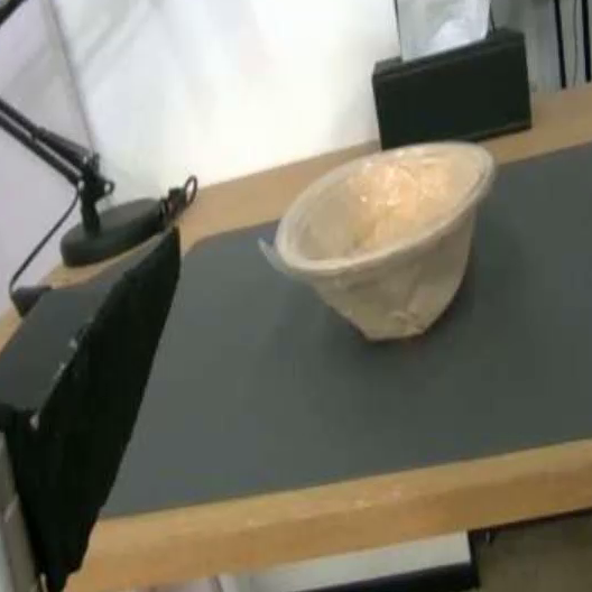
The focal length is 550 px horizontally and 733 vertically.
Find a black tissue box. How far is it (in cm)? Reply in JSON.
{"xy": [468, 92], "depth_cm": 69.2}
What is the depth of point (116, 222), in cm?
75.2
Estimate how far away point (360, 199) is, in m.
0.46
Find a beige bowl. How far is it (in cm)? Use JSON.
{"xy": [386, 277], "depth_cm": 32.8}
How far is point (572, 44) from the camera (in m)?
2.63
